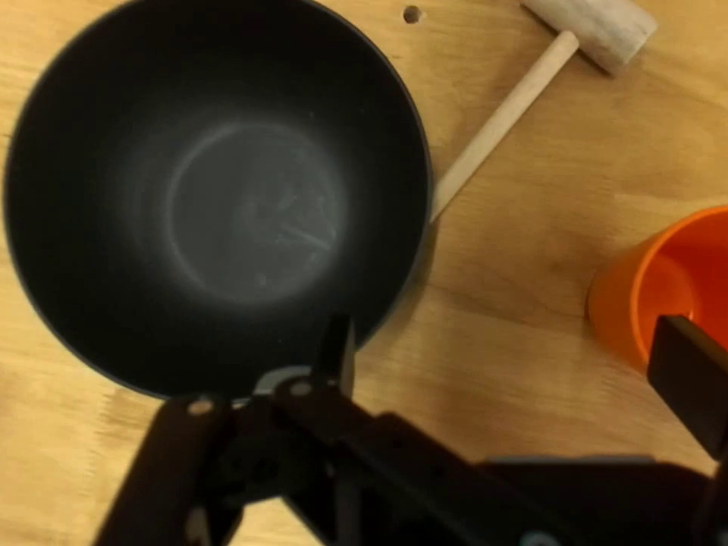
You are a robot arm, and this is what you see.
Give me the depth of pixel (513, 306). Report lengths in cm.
28.6 centimeters.
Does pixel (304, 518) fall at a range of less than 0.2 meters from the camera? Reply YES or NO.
YES.
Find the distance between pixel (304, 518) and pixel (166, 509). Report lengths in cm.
3.5 centimeters.
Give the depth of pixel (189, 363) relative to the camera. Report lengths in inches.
9.9 inches.
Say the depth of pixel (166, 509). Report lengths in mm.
84 millimeters.
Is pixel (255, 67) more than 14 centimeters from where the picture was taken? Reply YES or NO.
YES.
